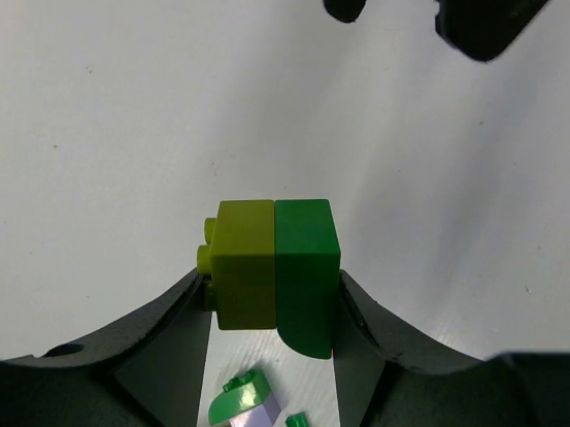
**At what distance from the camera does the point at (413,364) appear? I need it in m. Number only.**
0.066

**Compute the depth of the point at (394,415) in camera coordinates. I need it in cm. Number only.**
6.2

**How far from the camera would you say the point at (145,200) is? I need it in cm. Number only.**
37.6

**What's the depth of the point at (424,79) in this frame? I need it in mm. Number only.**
338

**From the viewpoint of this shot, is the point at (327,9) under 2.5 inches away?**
No.

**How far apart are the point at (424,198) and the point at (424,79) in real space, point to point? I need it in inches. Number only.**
3.9

